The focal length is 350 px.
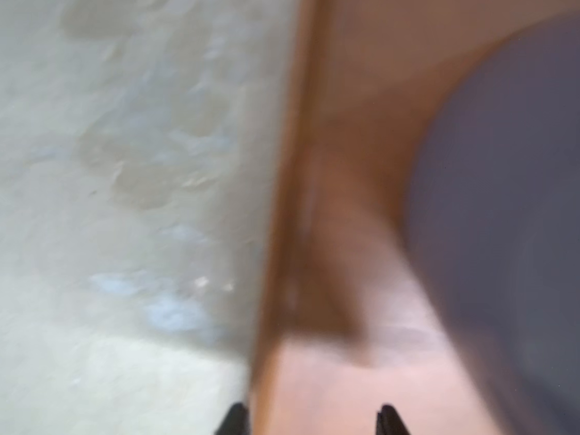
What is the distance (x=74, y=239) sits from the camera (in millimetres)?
102

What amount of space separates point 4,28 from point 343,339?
0.366 ft

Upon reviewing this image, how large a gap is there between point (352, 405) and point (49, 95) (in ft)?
0.386

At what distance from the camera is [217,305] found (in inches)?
4.13

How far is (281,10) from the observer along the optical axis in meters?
0.080

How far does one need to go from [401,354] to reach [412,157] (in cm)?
5.8

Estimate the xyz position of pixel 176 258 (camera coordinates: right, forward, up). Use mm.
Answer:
(-31, 101, -11)

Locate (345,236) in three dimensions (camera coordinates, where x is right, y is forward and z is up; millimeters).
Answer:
(15, 93, -5)

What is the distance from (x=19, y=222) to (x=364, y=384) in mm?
108

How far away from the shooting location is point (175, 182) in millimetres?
95

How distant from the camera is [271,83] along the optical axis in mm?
85

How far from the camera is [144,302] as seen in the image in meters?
0.107

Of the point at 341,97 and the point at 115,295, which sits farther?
the point at 115,295

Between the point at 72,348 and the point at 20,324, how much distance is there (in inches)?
0.62

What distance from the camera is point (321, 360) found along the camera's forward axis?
0.107 m

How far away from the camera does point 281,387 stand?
0.364 feet

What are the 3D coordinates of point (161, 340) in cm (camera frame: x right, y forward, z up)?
(-3.9, 11.0, -3.5)

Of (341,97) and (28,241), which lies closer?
(341,97)

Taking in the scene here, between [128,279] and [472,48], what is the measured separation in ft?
0.349

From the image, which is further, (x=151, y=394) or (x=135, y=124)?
(x=151, y=394)

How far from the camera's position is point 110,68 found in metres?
0.088
